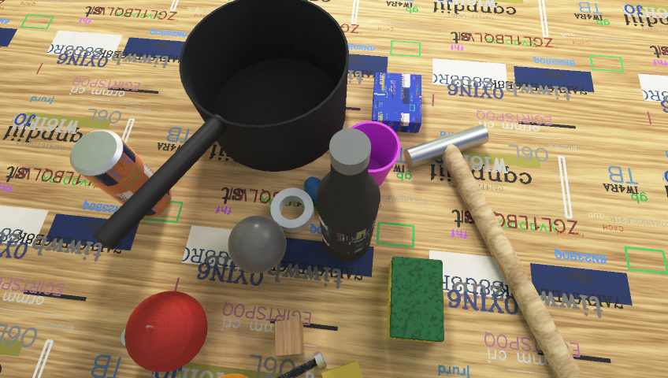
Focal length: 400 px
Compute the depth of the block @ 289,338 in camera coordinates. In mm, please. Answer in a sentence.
The block @ 289,338 has a depth from the camera of 417 mm.

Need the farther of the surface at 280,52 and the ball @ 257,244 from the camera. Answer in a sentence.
Checking the surface at 280,52 against the ball @ 257,244, the farther from the camera turns out to be the surface at 280,52.

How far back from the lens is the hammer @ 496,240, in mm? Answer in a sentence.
The camera sees the hammer @ 496,240 at a depth of 467 mm.

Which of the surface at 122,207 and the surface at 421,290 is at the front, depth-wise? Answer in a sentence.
Measured from the camera, the closer of the surface at 122,207 and the surface at 421,290 is the surface at 122,207.

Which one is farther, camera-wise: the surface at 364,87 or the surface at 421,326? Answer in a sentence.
Of the two, the surface at 364,87 and the surface at 421,326, the farther is the surface at 364,87.

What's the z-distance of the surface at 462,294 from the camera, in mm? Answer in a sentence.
The surface at 462,294 appears at a camera distance of 467 mm.

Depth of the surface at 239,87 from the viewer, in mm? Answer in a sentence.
Looking through the camera, the surface at 239,87 is about 588 mm away.

